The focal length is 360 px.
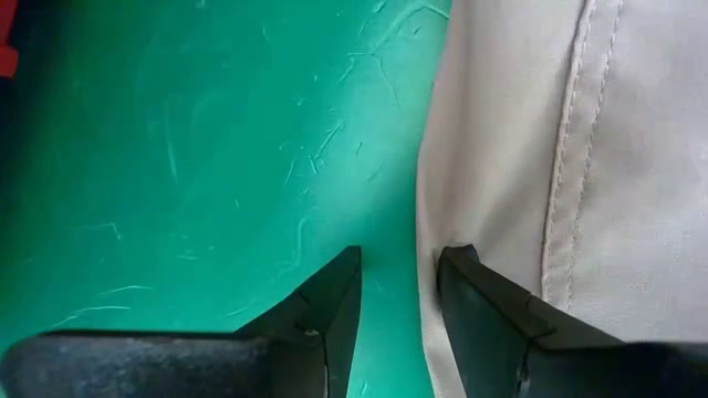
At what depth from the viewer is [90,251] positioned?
126 mm

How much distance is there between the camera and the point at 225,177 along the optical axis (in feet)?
0.38

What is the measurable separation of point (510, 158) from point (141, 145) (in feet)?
0.38

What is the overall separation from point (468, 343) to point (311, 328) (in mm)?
41

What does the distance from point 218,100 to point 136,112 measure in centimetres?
3.0

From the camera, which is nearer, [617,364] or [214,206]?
[617,364]

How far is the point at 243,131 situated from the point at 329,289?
6.1cm

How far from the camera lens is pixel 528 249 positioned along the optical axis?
10.6 centimetres

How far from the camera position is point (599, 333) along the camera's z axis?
59mm

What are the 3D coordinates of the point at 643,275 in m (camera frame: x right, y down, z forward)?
(0.082, 0.021, 0.101)

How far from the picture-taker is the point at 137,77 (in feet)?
0.38

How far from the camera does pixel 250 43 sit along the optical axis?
0.11m

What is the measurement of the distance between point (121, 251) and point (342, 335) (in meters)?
0.09

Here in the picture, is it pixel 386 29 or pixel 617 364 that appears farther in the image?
pixel 386 29

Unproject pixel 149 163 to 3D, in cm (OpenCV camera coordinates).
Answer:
(-6.9, -1.3, 11.8)

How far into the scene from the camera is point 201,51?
0.11m

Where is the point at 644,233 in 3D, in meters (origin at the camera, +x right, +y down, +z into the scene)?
(0.081, 0.009, 0.100)

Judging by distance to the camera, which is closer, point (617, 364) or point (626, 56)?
point (617, 364)

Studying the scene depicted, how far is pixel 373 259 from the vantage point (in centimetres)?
11.0

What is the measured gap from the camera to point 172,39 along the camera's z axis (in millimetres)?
112

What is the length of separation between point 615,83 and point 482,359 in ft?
0.26
